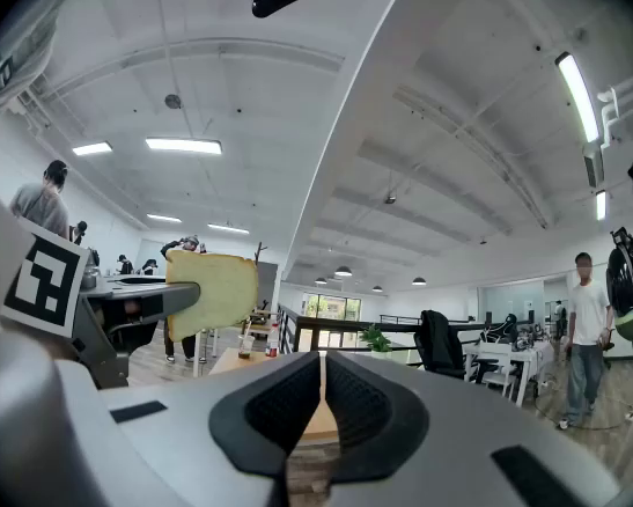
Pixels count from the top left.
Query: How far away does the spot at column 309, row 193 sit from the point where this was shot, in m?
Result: ~1.64 m
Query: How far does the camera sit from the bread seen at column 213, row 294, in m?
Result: ~0.19 m
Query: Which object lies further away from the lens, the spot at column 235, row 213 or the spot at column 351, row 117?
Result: the spot at column 235, row 213
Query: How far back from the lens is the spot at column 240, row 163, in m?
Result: ~3.27 m
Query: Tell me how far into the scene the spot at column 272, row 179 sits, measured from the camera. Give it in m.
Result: ~3.71 m
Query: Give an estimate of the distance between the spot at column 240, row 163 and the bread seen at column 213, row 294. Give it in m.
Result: ~3.89 m
